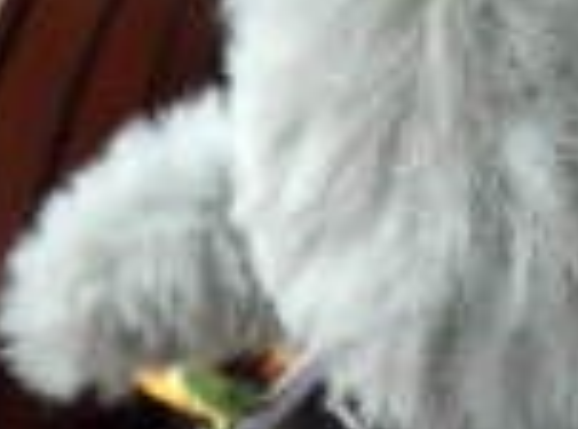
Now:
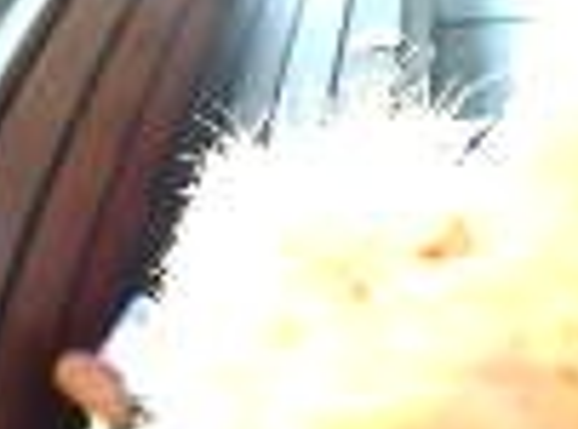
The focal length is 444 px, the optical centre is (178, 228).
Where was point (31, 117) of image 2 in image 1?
[54, 31]
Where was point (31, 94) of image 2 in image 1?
[53, 6]
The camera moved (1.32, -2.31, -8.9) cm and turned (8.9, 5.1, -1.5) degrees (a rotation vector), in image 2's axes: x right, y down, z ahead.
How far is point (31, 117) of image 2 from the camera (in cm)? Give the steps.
In image 1: (54, 31)
Lens distortion: too large to triangulate
Estimated depth ≈ 90.7 cm
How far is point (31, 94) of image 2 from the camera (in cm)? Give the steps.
In image 1: (53, 6)
Lens distortion: too large to triangulate
Estimated depth ≈ 91.0 cm
